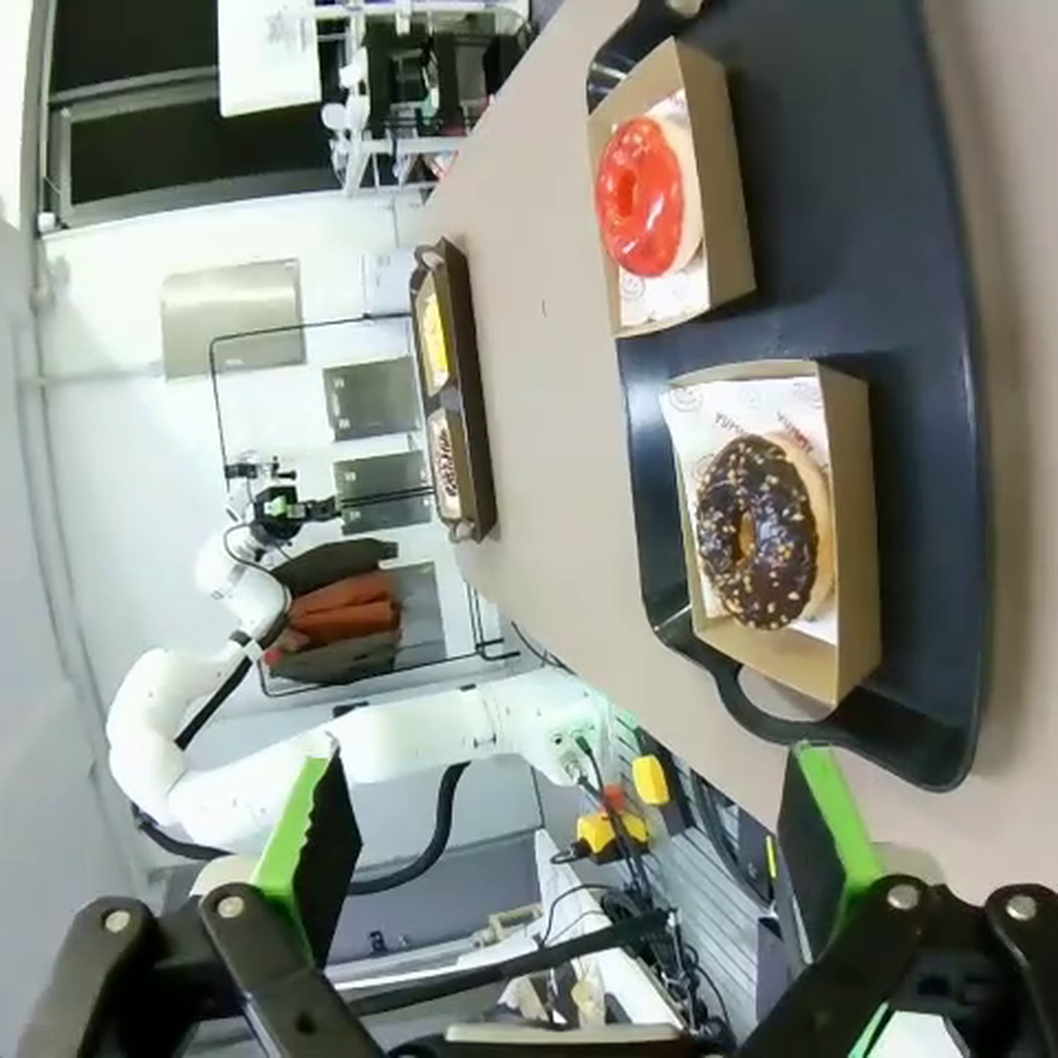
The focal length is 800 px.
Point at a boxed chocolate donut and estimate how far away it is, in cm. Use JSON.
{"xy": [770, 435], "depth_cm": 34.7}
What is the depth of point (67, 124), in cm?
380.8
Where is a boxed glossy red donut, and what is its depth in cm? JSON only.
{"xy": [666, 166], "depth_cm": 37.9}
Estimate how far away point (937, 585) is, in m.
0.298
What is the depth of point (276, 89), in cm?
279.6
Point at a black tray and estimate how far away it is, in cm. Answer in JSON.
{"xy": [843, 137], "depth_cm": 29.7}
